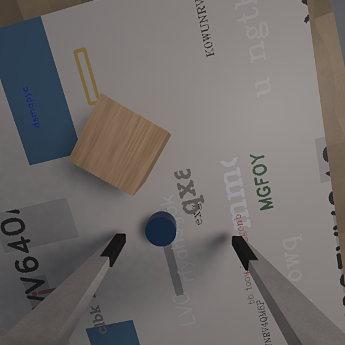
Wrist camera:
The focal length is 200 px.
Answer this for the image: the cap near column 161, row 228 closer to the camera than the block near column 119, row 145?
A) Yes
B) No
B) No
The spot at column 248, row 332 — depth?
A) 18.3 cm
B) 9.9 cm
A) 18.3 cm
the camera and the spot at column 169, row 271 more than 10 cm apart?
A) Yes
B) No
A) Yes
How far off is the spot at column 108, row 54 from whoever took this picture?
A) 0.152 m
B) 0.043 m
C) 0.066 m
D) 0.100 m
A) 0.152 m
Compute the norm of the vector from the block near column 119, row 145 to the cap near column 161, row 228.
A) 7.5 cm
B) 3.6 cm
A) 7.5 cm
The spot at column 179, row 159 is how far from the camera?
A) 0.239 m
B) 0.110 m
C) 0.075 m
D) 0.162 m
D) 0.162 m
